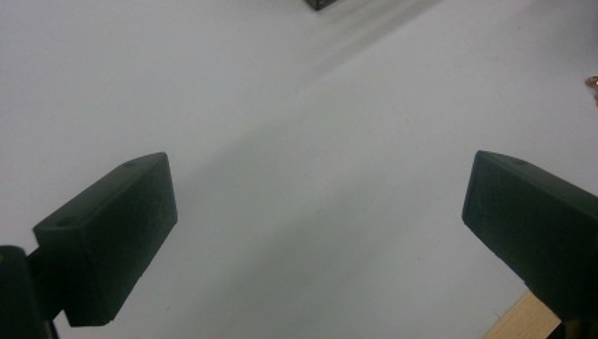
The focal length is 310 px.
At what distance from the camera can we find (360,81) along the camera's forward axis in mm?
212

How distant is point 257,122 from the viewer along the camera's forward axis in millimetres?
196

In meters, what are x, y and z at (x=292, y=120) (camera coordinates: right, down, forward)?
(-0.003, -0.031, 0.198)

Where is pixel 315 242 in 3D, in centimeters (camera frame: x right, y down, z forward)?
(1.0, 4.1, 17.3)

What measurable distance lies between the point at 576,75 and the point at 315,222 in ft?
0.747

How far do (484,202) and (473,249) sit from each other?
11.6 centimetres

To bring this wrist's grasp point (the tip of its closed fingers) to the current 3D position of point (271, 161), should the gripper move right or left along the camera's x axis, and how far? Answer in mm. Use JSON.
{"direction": "left", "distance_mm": 27}

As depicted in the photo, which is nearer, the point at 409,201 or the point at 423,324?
the point at 423,324

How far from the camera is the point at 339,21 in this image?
0.229m

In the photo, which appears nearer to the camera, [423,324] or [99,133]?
[423,324]

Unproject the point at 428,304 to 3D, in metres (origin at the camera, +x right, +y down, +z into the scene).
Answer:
(0.071, 0.073, 0.165)

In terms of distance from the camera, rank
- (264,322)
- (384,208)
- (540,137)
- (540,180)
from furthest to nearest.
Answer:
(540,137) > (384,208) > (264,322) > (540,180)

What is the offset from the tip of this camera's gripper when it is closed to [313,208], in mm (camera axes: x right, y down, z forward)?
(-1, 16, 67)

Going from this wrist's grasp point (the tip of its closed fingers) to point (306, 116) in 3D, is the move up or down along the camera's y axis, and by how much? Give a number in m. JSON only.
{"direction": "up", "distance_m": 0.041}

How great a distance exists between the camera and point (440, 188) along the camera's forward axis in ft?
0.618

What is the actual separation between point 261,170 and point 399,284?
0.102m

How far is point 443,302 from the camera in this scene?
165 mm

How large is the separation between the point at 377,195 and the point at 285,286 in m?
0.075

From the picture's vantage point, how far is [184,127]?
19.2 centimetres

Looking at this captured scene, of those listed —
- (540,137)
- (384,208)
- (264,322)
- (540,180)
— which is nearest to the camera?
(540,180)

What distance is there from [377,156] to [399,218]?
4.1 centimetres

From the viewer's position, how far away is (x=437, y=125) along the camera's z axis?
0.204 metres

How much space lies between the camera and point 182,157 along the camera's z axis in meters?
0.185

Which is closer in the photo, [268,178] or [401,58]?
[268,178]

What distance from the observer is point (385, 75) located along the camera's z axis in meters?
0.215

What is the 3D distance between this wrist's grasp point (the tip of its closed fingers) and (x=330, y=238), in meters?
0.070

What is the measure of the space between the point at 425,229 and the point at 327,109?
0.315ft
